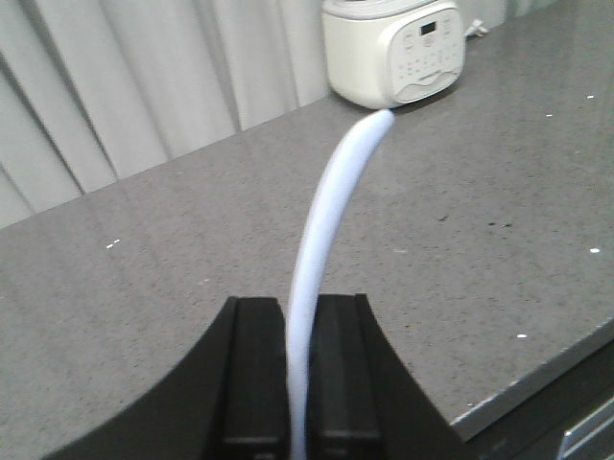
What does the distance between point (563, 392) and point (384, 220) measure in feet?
0.86

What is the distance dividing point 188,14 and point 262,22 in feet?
0.42

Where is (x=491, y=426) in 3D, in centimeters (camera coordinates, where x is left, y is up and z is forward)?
(-18.3, -20.7, 45.5)

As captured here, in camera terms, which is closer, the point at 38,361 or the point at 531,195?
the point at 38,361

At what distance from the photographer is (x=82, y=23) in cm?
69.4

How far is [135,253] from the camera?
65.5cm

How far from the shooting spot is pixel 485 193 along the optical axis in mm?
603

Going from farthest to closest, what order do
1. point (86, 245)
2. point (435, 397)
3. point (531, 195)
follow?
point (86, 245)
point (531, 195)
point (435, 397)

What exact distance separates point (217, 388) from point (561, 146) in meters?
0.69

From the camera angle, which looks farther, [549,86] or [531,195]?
[549,86]

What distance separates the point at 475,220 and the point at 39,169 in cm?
65.7

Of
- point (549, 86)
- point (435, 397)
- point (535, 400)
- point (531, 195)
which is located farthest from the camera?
point (549, 86)

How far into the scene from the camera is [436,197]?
2.018 ft

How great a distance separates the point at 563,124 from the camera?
2.265ft

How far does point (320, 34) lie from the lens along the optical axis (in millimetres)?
858

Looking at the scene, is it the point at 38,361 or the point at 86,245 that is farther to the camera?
the point at 86,245

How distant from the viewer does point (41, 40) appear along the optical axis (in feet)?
2.27

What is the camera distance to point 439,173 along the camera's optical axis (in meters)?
0.65

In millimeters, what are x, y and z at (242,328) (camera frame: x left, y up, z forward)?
(12, -27, 105)

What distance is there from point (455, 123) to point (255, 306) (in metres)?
0.71

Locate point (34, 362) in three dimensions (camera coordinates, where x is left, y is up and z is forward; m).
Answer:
(0.292, -0.171, 0.532)

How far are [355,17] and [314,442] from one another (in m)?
0.74

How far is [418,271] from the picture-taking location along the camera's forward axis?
52.2 cm
